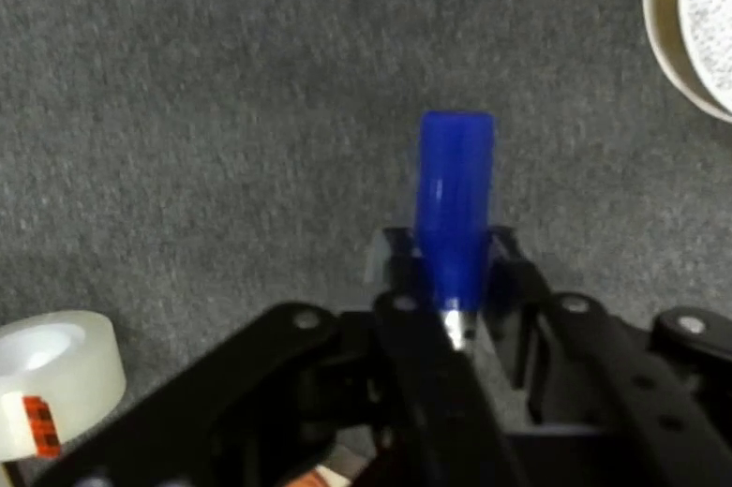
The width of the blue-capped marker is 17 mm.
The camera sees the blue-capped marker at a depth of 160 mm.
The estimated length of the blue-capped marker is 47 mm.
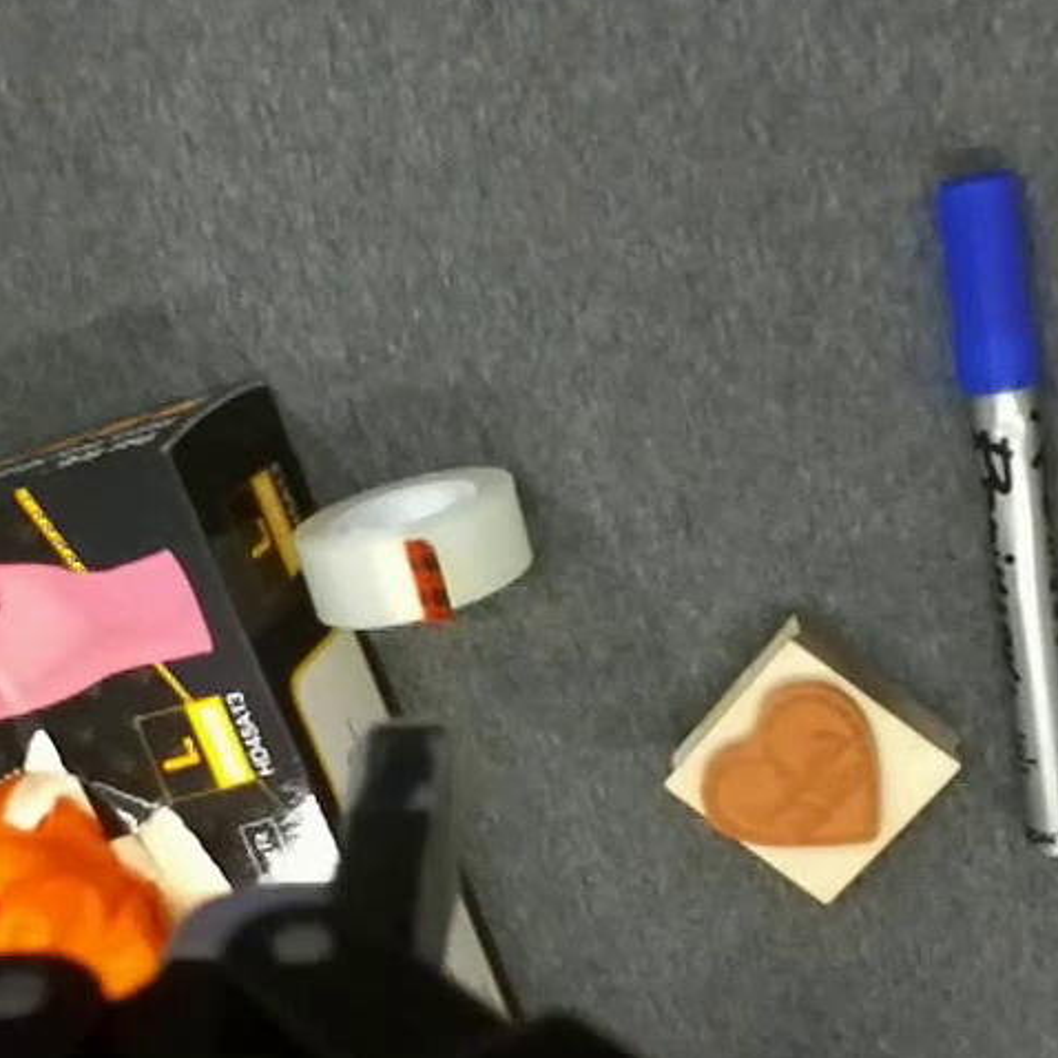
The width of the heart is 41 mm.
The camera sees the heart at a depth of 397 mm.
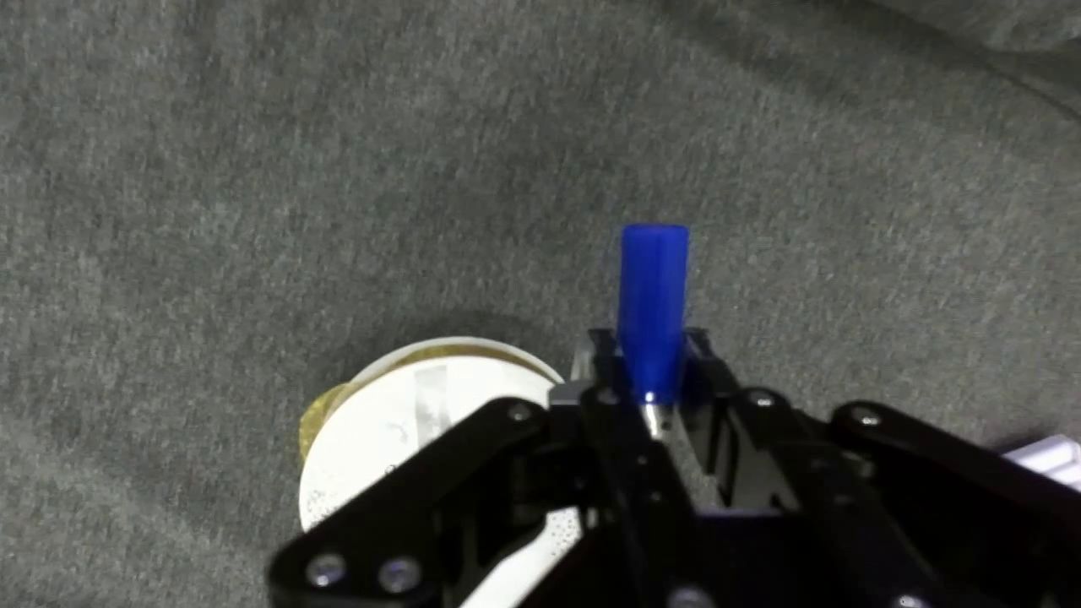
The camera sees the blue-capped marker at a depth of 153 mm.
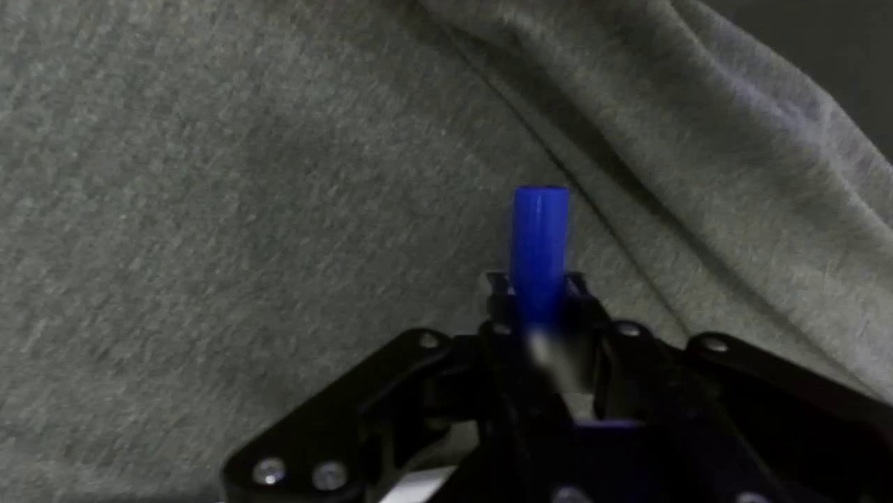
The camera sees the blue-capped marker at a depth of 152 mm.
